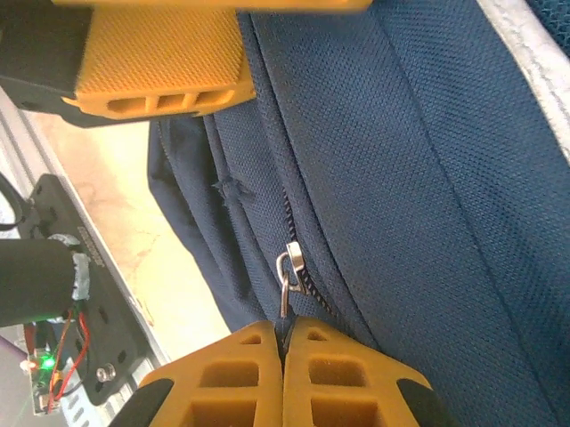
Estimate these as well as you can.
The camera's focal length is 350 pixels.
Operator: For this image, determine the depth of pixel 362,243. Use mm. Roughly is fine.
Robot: Its depth is about 90 millimetres.
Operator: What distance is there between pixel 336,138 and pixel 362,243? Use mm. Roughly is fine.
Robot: About 28 millimetres, straight-line.
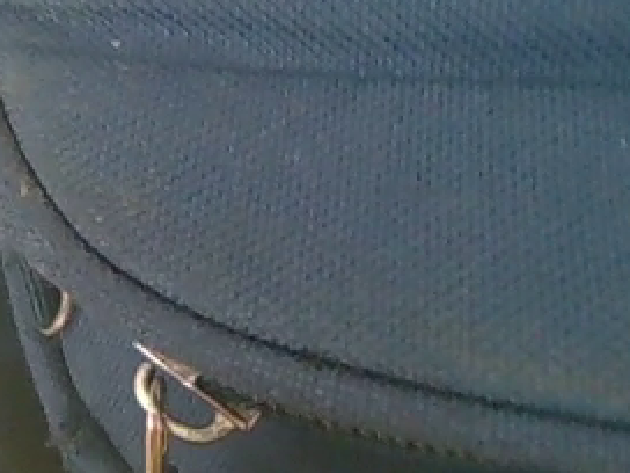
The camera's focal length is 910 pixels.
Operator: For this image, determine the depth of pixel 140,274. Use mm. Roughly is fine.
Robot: Its depth is about 93 millimetres.
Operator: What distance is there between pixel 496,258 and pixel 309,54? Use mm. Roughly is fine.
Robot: About 30 millimetres, straight-line.
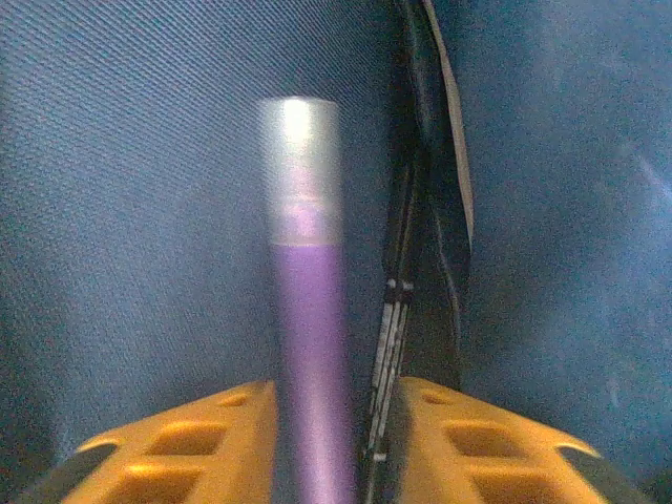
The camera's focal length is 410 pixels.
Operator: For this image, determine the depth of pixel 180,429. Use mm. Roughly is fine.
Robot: Its depth is about 71 millimetres.
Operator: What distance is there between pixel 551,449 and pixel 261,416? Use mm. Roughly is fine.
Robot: About 49 millimetres, straight-line.
